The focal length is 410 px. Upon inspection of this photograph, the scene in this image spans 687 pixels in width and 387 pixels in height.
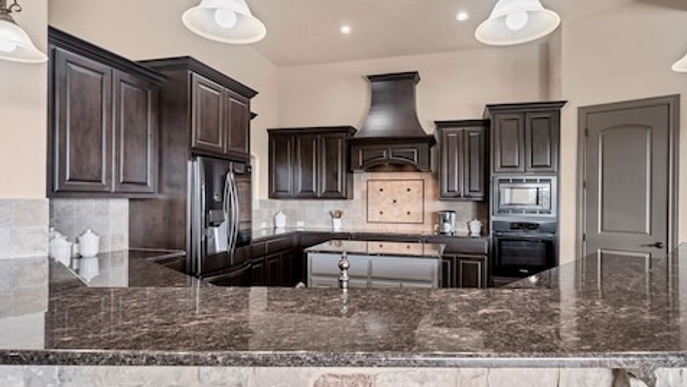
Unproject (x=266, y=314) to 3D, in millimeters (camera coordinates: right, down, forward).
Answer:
(-175, 276, 950)

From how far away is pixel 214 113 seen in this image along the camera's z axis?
3594mm

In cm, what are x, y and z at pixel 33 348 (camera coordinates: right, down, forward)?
(-56, 28, 77)

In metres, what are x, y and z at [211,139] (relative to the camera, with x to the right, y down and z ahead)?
(-1.10, -0.45, 3.53)

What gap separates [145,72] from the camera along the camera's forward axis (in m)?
3.22

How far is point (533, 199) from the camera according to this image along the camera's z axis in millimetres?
4571

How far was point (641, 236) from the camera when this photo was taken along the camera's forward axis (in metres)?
3.98

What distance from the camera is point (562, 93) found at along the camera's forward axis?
14.8 feet

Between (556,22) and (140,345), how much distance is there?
2074mm

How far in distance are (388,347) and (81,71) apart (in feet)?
9.49

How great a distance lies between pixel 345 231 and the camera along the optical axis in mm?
5567

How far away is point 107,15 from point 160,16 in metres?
0.57

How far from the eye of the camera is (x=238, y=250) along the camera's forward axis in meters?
3.88

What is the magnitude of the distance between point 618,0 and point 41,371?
5.17 metres

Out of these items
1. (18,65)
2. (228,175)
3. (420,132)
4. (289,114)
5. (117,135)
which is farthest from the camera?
(289,114)

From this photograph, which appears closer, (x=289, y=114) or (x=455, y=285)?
(x=455, y=285)

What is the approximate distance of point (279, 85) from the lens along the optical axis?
6.38 metres

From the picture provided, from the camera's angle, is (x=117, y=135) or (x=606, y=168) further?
(x=606, y=168)

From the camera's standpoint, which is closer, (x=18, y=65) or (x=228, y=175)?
(x=18, y=65)

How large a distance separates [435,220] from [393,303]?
15.5ft

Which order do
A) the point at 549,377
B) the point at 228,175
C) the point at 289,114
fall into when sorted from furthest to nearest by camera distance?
the point at 289,114 → the point at 228,175 → the point at 549,377

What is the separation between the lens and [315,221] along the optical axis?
609 cm

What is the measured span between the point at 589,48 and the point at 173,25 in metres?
4.26
